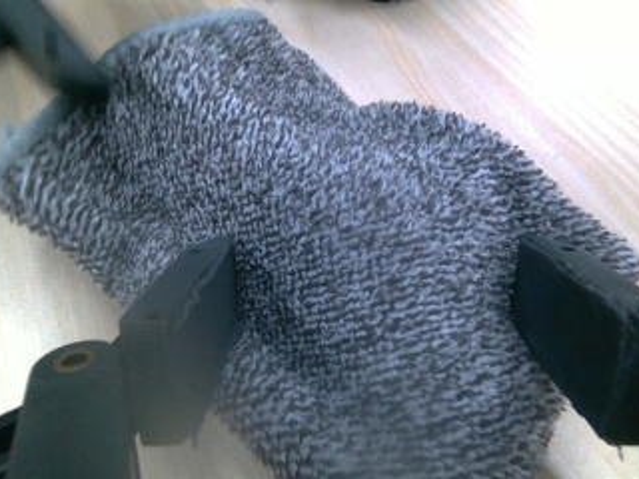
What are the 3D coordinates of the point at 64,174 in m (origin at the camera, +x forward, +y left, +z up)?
(0.100, 0.057, 0.015)

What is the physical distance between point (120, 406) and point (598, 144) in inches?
6.06

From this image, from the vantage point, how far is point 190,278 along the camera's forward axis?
7.6cm

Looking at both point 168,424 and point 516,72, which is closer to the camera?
point 168,424

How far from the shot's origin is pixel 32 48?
0.274ft

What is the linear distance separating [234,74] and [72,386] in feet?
0.264

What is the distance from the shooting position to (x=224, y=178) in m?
0.098

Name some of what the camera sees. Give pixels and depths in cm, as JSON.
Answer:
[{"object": "cloth", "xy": [364, 230], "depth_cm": 8.9}]

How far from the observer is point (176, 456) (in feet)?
0.319

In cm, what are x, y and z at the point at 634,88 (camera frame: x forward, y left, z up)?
(15.1, -11.3, 5.4)

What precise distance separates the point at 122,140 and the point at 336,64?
0.307ft

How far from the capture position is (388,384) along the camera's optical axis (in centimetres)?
7.8

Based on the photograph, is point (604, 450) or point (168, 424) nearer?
point (168, 424)

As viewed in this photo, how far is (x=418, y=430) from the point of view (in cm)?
7.5

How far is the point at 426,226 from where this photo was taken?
8.9 cm

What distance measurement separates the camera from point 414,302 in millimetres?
83

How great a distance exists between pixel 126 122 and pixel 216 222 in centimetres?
3.3

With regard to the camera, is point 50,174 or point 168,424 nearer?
point 168,424
